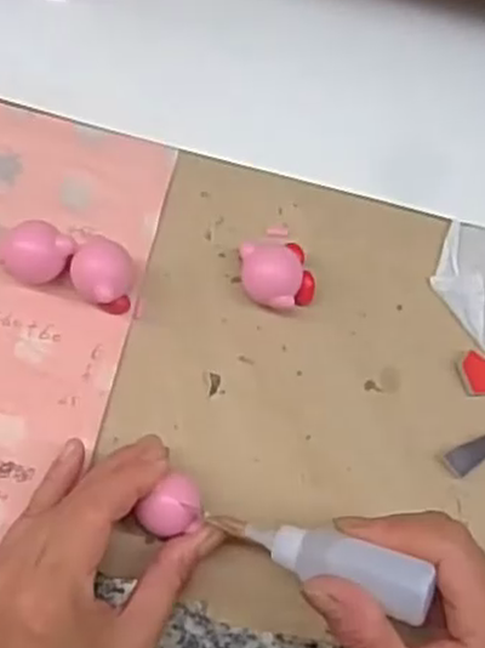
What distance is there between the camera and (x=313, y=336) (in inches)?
16.59

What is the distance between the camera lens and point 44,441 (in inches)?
15.35

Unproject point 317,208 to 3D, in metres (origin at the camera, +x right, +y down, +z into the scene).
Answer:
(0.039, -0.060, 0.446)

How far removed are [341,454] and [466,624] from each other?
0.381ft

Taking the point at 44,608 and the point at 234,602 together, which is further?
the point at 234,602

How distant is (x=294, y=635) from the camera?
373mm

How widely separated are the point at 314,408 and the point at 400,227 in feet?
0.360

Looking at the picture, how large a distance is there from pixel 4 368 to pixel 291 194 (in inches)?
6.84

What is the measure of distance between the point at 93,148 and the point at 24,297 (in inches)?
3.60

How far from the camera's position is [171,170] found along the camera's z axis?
44.5 centimetres

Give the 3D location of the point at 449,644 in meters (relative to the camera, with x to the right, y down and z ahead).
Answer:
(0.079, 0.121, 0.310)

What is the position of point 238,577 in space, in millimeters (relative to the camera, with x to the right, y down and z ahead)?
(-2, 117, 379)

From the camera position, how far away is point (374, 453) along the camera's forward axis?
40.6 centimetres

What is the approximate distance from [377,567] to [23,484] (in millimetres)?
172

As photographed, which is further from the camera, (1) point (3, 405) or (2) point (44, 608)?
(1) point (3, 405)

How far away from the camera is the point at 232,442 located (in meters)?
0.399

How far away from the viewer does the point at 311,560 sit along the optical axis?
318 mm

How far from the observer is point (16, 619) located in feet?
1.008

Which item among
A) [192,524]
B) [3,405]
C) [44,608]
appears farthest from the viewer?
[3,405]

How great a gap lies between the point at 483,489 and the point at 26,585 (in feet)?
0.729

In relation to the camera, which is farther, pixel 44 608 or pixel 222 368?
pixel 222 368

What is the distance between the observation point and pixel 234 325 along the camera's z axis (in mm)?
419

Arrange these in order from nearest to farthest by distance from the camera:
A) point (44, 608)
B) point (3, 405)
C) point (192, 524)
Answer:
1. point (44, 608)
2. point (192, 524)
3. point (3, 405)
